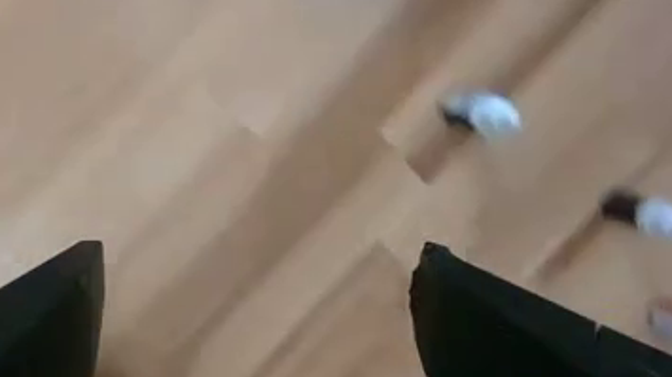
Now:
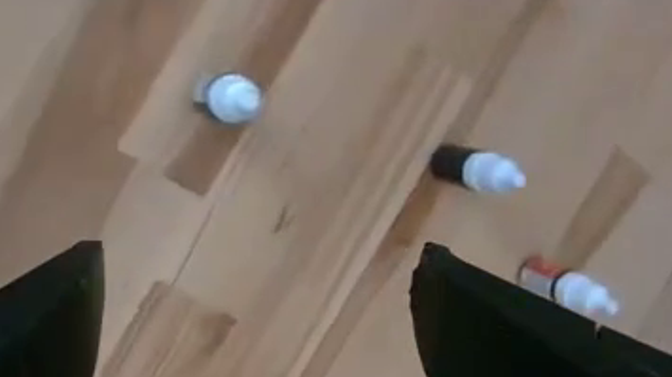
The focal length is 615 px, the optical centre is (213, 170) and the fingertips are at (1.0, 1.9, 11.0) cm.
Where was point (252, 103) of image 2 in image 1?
[509, 117]
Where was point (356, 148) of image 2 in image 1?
[549, 175]
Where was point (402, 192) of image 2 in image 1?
[575, 220]
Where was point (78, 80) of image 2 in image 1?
[370, 71]
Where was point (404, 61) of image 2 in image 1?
[606, 113]
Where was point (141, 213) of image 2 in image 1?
[380, 186]
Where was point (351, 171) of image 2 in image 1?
[540, 192]
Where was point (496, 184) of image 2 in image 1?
[668, 230]
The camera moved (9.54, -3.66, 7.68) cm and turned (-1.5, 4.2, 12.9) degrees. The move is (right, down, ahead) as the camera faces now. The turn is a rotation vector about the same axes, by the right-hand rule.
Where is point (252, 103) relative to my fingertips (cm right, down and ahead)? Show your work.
Match in image 1: (509, 117)
Lens distortion: small
With the camera's turn undone = (509, 117) rotated by (1.5, -4.2, -12.9) degrees = (436, 45)
Disparity in x = 436 - 252 = 184 px
Pixels from centre = 436 - 213 = 223 px
Depth = (focal length * move right - pixels from centre * move ahead) / disparity = (615 * 9.54 - 223 * 7.68) / 184 = (5867.1 - 1712.64) / 184 = 4154.46 / 184 = 22.6 cm
Right of the camera = (x - centre x) * depth / focal length = (252 - 213) * 22.6 / 615 = 1.4 cm
Down from the camera = (y - centre y) * depth / focal length = (103 - 170) * 22.6 / 615 = -2.5 cm
Offset = (right, down, depth) - fingertips = (1.4, -2.5, 22.6) - (1.0, 1.9, 11.0) = (0.4, -4.4, 11.6) cm
Between the fingers? no
